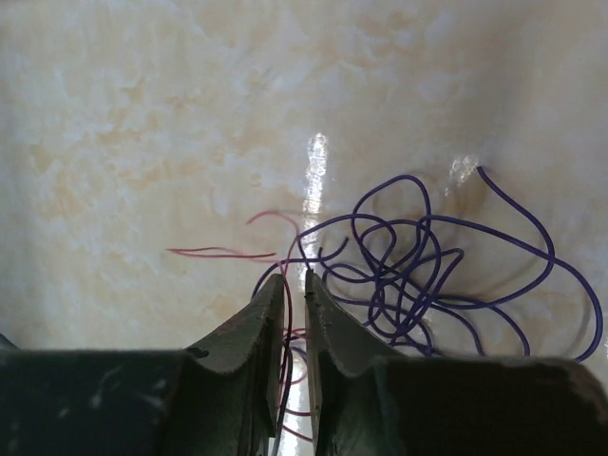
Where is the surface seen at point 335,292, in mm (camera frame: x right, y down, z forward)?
(16, 31, 190)

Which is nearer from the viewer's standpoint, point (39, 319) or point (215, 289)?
point (215, 289)

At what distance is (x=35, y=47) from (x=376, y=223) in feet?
1.028

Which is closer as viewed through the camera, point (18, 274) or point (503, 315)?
point (503, 315)

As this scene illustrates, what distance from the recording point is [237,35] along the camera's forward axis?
19.1 cm

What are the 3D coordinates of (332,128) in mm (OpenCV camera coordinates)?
(13, -48, 173)

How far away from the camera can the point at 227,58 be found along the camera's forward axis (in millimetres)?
197

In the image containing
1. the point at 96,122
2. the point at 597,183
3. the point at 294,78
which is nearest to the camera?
the point at 597,183

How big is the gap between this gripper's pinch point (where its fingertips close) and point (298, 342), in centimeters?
7.4

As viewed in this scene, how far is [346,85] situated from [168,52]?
0.120 m

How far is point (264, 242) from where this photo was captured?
20.8cm

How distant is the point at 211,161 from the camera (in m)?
0.218

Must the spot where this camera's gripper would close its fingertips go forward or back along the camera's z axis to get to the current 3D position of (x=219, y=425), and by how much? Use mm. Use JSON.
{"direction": "back", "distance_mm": 100}

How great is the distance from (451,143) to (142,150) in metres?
0.197

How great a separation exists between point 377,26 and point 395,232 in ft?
0.287

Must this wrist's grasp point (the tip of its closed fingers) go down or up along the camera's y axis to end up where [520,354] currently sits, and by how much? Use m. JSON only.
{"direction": "down", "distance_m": 0.030}

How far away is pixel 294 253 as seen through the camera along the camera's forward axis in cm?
19.9

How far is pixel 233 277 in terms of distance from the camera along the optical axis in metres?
0.227

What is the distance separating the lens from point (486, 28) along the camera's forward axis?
13.3 centimetres

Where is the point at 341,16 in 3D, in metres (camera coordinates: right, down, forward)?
(0.016, -0.093, 0.161)

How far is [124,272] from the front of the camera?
289mm

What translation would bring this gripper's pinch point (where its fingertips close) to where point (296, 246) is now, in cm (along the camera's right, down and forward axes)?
(0.0, -1.2, 4.8)

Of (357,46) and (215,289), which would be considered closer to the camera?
(357,46)

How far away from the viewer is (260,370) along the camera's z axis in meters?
0.070

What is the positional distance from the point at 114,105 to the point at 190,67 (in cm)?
8.0

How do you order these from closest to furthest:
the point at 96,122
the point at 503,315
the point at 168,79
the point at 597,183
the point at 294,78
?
the point at 597,183
the point at 503,315
the point at 294,78
the point at 168,79
the point at 96,122
